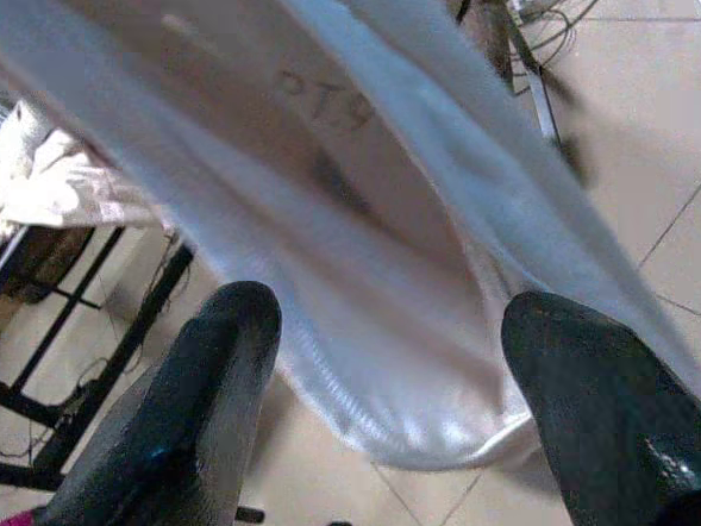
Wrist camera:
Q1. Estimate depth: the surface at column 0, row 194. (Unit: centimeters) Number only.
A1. 69.7

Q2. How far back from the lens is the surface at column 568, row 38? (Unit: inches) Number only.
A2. 42.1

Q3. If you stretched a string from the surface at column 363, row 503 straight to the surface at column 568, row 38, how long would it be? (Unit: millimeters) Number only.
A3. 1069

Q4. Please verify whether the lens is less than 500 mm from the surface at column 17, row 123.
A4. No

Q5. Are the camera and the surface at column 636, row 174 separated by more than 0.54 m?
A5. Yes

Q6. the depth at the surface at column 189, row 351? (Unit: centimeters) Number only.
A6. 7.1

